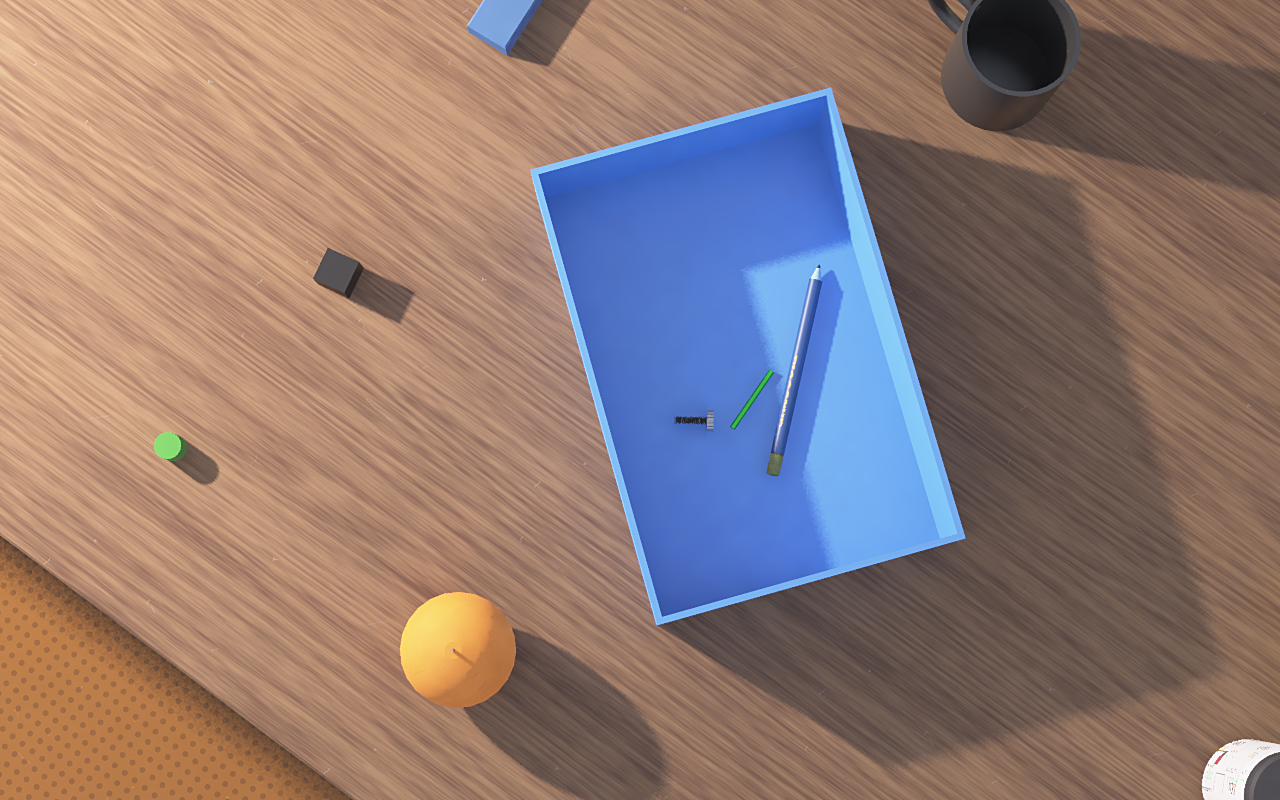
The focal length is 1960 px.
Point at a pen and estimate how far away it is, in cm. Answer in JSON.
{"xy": [795, 374], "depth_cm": 130.0}
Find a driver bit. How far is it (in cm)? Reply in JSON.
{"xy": [752, 399], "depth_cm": 130.4}
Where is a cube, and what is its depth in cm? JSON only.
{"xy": [338, 273], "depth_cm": 129.7}
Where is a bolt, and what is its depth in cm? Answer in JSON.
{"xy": [698, 420], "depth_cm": 129.6}
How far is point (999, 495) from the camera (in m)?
1.303
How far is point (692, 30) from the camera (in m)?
1.339
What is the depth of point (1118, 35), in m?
1.339
